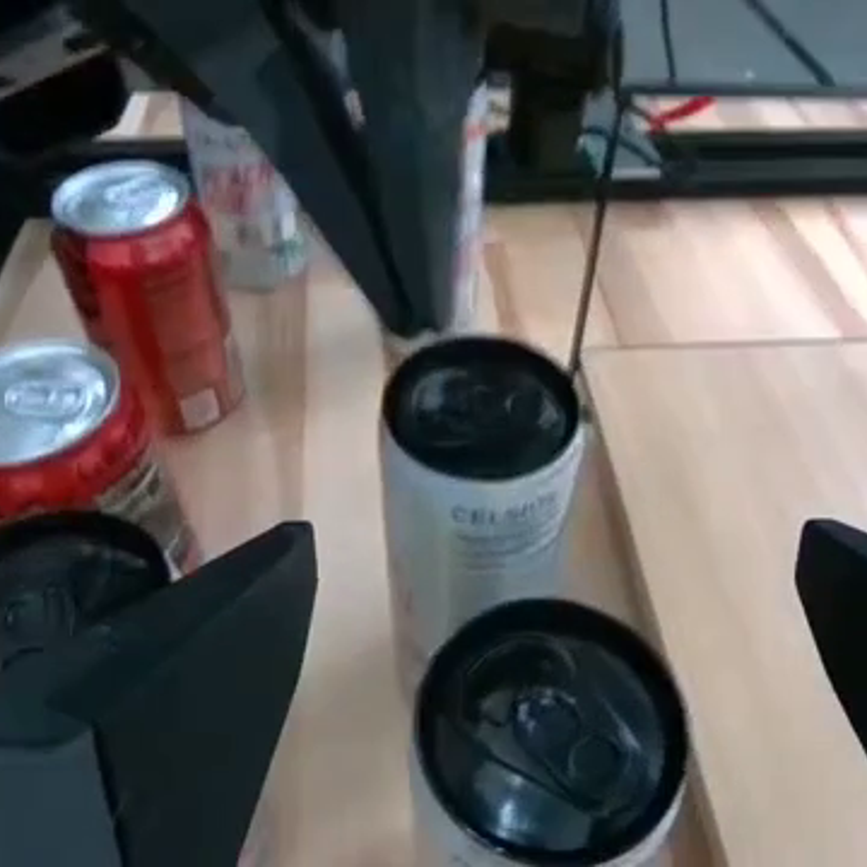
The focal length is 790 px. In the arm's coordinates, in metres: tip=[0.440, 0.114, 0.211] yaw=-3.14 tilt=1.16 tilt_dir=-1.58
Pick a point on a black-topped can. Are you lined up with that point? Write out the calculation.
Black-topped can: pixel (550, 723)
Where the gripper would land if lowered straight down: (552, 740)
Gap right in the image ≈ 0.000 m
Gap up in the image ≈ 0.003 m
Image right, in the arm's axes = (cos(yaw), sin(yaw)) = (cos(-3.14), sin(-3.14)) = (-1.000, -0.002)
Image up, in the arm's axes = (-sin(yaw), cos(yaw)) = (0.002, -1.000)
Move = gap right × image right + gap up × image up = 0.000 × (-1.000, -0.002) + 0.003 × (0.002, -1.000) = (0.000, -0.003) m
New position = tip + move = (0.440, 0.114) + (0.000, -0.003) = (0.440, 0.111) m
Distance to move = √(0.000² + (-0.003)²) = 0.003 m
Lined up (within 0.02 m)? 0.003 < 0.02, so yes
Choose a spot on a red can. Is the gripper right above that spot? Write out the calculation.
Red can: pixel (133, 232)
Where the gripper would land if lowered straight down: (552, 740)
Gap right in the image ≈ -0.160 m
Gap up in the image ≈ 0.216 m
Image right, in the arm's axes = (cos(yaw), sin(yaw)) = (cos(-3.14), sin(-3.14)) = (-1.000, -0.002)
Image up, in the arm's axes = (-sin(yaw), cos(yaw)) = (0.002, -1.000)
Move = gap right × image right + gap up × image up = -0.160 × (-1.000, -0.002) + 0.216 × (0.002, -1.000) = (0.160, -0.216) m
New position = tip + move = (0.440, 0.114) + (0.160, -0.216) = (0.600, -0.102) m
Distance to move = √(0.160² + (-0.216)²) = 0.269 m
Lined up (within 0.02 m)? 0.269 ≥ 0.02, so no
